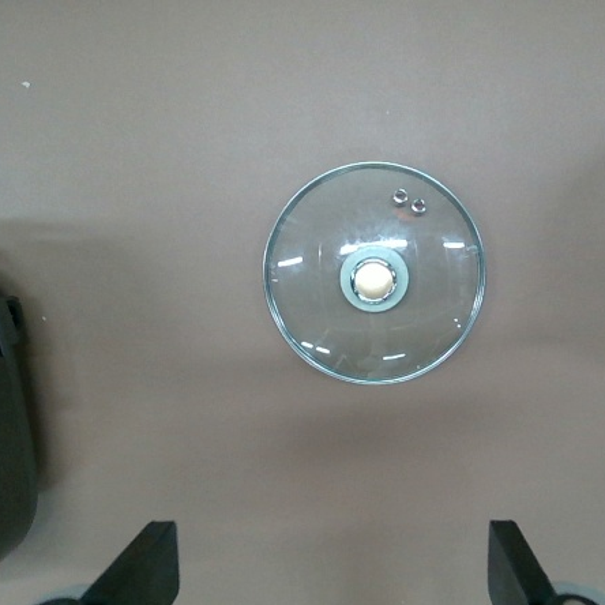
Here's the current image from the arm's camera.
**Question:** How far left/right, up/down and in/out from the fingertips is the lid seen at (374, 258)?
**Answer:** 1.6 cm to the right, 10.5 cm up and 38.3 cm forward, relative to the hand.

